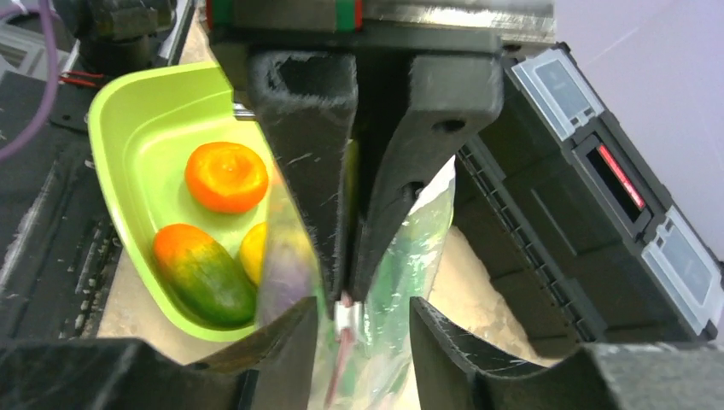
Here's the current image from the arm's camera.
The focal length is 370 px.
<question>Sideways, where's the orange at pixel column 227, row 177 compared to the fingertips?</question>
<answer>14.0 cm left</answer>
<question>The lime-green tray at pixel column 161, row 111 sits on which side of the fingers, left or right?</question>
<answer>Left</answer>
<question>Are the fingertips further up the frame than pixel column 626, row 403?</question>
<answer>Yes</answer>
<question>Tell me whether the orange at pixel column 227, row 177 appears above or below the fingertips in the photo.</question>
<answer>Above</answer>
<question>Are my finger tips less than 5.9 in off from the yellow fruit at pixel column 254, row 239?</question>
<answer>No</answer>
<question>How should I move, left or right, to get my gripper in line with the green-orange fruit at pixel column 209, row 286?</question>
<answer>Left</answer>
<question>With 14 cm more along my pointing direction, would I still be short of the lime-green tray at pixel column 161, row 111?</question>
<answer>Yes</answer>
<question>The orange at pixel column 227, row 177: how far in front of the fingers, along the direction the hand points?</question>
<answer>22.3 cm</answer>
